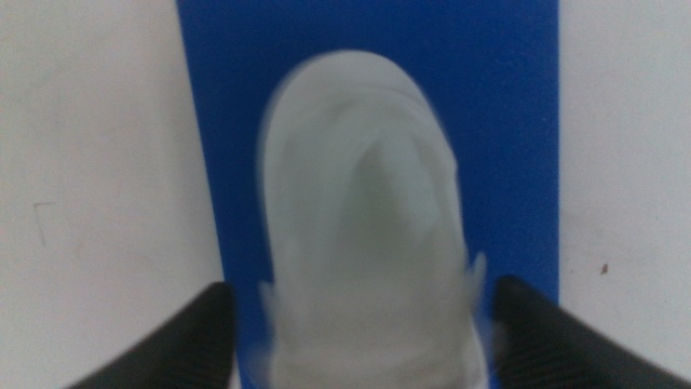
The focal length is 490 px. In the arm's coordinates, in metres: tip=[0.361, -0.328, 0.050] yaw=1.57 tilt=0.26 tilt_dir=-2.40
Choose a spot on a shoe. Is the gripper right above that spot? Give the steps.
Shoe: at (367, 205)
Spot straight below the gripper: (376, 280)
Error right in the picture ≈ -0.002 m
Error up in the picture ≈ 0.022 m
Picture right, in the arm's axes = (cos(yaw), sin(yaw)) = (cos(1.57), sin(1.57)) = (0.001, 1.000)
Picture up, in the arm's axes = (-sin(yaw), cos(yaw)) = (-1.000, 0.001)
Move = error right × picture right + error up × picture up = -0.002 × (0.001, 1.000) + 0.022 × (-1.000, 0.001) = (-0.022, -0.002) m
Target = tip + move = (0.361, -0.328) + (-0.022, -0.002) = (0.339, -0.330) m
Length of the move = √((-0.022)² + (-0.002)²) = 0.022 m
Lined up (within 0.02 m)? 0.022 ≥ 0.02, so no
